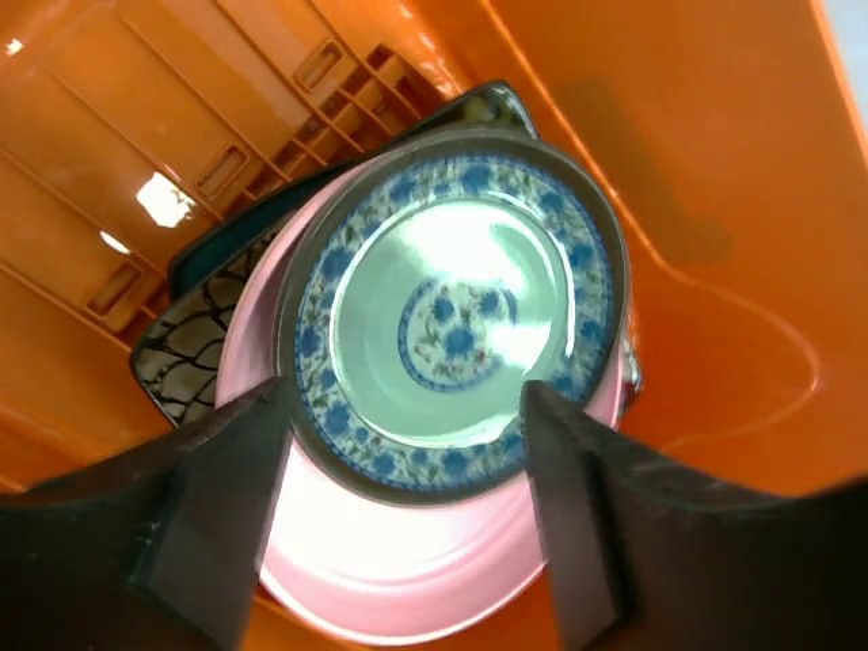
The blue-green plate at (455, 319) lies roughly 6cm from the fingertips.
